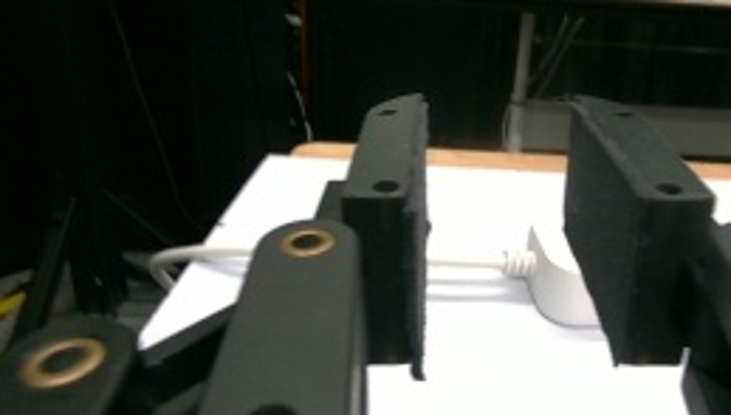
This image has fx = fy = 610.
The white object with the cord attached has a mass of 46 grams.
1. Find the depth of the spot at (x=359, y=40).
2.05 m
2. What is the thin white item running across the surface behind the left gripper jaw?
A cable
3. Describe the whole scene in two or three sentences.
Two black gripper jaws reach over a table with a white surface and a light brown edge. A white object with a white cable attached rests on the surface, partly hidden by the jaw on the right. The background is mostly dark, with a pale vertical post visible behind the table.
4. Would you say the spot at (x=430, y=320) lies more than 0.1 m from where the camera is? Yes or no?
yes
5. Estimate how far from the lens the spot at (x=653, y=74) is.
2.08 m
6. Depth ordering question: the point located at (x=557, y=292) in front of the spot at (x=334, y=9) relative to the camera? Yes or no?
yes
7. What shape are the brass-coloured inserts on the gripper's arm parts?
Round rings
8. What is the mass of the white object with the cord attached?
46 grams
